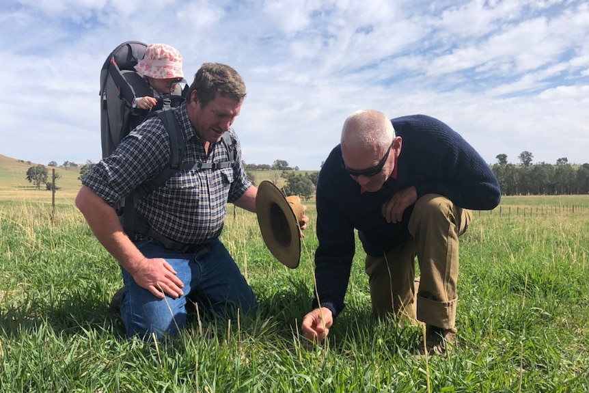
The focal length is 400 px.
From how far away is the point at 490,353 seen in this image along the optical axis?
2484 millimetres

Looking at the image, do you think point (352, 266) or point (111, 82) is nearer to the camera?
point (111, 82)

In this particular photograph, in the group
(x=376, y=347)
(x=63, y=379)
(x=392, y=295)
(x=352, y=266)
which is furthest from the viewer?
(x=352, y=266)

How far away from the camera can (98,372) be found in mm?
2062

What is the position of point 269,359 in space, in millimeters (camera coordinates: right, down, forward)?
(-143, 929, 2312)

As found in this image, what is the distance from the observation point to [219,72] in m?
3.01

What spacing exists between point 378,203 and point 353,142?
0.70m

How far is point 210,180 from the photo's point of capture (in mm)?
3211

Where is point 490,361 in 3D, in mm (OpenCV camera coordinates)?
(1151, 965, 2371)

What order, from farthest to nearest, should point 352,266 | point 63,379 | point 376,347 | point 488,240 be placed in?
point 488,240 > point 352,266 > point 376,347 > point 63,379

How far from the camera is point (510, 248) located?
668cm

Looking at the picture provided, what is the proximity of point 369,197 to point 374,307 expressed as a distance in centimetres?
96

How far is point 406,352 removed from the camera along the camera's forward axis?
8.34 ft

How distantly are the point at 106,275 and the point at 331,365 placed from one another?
10.0 feet

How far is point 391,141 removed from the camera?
2639 millimetres

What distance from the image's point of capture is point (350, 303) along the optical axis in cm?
348

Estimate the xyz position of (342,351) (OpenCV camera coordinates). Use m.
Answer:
(0.29, 0.94, 2.45)

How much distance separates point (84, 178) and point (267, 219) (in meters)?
1.39

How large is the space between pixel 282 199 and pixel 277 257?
1.86 ft

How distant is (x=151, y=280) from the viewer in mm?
2771

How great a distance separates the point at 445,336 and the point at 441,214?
792 mm

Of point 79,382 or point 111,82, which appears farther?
point 111,82
